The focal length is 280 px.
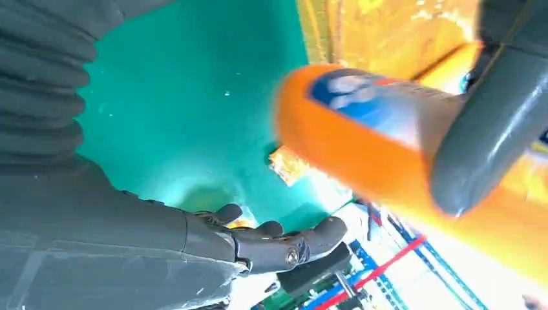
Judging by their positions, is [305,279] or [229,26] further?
[305,279]

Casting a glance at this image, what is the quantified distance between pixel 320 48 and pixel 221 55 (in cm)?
11.5

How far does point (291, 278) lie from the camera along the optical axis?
2.975ft

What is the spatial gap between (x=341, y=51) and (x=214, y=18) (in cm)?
15.7

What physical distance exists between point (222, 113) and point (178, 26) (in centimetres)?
11.1

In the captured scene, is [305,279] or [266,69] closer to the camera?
[266,69]

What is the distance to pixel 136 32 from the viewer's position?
8.39 inches

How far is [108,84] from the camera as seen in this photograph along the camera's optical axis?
233mm

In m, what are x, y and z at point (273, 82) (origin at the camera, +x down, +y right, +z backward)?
(-0.086, -0.001, -0.321)

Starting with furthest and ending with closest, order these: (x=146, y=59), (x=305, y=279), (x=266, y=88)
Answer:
(x=305, y=279), (x=266, y=88), (x=146, y=59)

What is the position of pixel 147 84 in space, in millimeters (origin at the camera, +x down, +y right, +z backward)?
(-65, -113, -249)

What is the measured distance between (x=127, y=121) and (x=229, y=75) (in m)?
0.108

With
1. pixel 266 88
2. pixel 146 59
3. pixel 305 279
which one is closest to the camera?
pixel 146 59

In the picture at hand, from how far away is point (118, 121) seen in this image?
0.262 m

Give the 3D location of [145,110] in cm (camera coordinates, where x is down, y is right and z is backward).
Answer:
(-4.4, -12.4, -26.8)

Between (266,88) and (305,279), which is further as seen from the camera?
(305,279)

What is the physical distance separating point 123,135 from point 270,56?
169 millimetres

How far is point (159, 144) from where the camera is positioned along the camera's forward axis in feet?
1.010

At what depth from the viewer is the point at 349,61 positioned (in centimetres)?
34.3

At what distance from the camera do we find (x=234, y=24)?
0.246 m

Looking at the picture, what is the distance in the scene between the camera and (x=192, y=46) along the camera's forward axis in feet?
0.800

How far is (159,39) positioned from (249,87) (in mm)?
109

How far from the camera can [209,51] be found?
25.5cm
